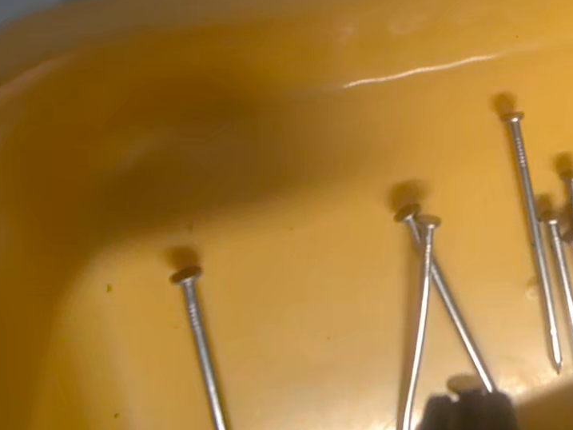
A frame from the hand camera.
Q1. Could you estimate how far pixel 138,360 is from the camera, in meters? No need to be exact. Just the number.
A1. 0.15

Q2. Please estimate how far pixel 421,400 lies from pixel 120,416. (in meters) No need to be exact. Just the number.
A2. 0.07

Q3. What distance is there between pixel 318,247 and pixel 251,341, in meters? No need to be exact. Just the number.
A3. 0.03

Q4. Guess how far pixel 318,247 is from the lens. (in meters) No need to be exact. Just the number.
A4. 0.14

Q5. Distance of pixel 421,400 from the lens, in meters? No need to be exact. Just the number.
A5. 0.15

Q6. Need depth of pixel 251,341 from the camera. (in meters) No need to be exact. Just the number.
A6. 0.15

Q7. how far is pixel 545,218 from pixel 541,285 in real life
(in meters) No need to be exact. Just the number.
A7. 0.02

